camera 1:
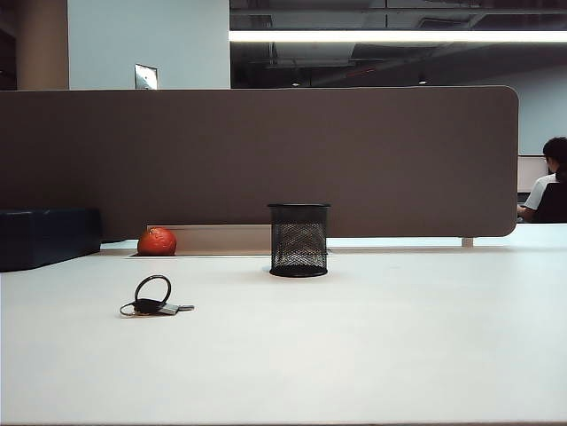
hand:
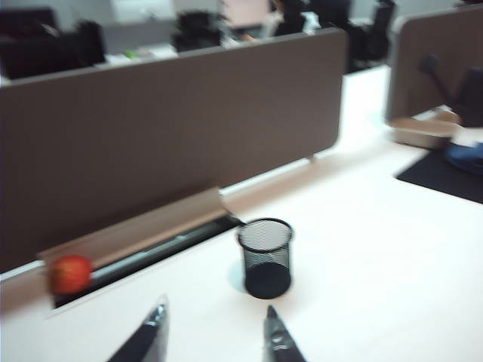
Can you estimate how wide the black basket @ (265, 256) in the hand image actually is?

73 mm.

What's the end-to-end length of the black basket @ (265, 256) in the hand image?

127 mm.

